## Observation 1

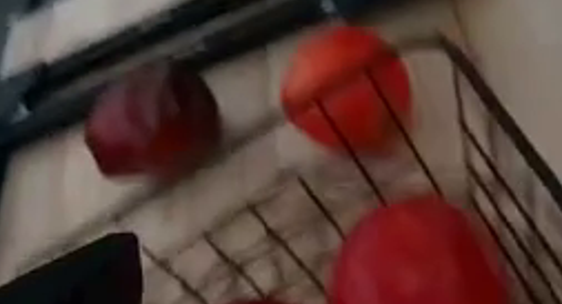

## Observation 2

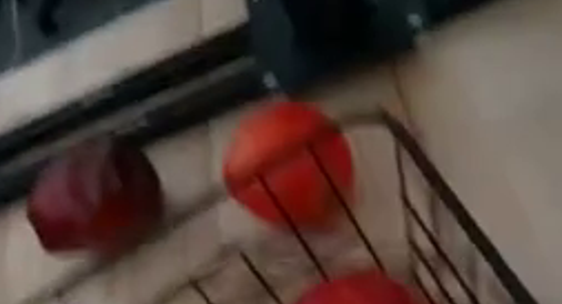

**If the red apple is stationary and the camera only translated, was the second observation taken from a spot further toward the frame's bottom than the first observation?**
No.

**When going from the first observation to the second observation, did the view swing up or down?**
Up.

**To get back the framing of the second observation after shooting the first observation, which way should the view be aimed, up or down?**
Up.

